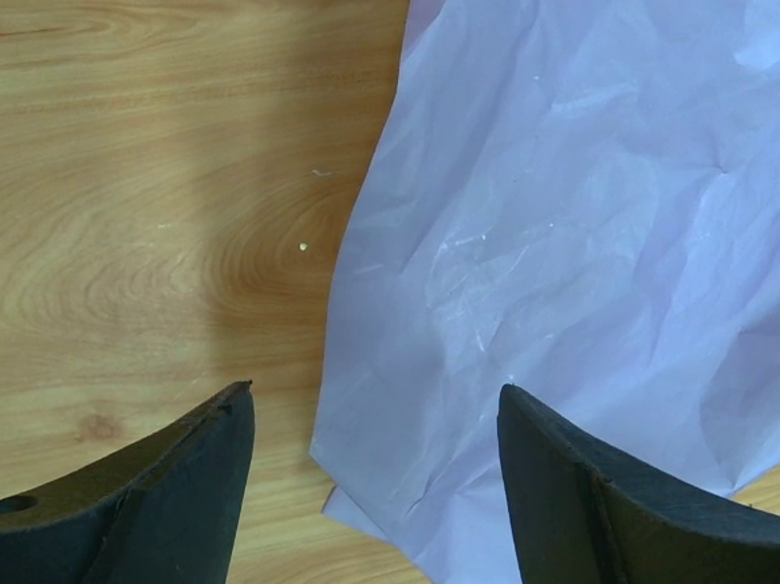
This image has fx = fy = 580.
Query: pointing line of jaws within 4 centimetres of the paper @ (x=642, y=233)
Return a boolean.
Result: false
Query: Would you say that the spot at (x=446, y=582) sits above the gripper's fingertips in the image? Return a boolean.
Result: false
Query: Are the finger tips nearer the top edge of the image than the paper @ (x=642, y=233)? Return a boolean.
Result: false
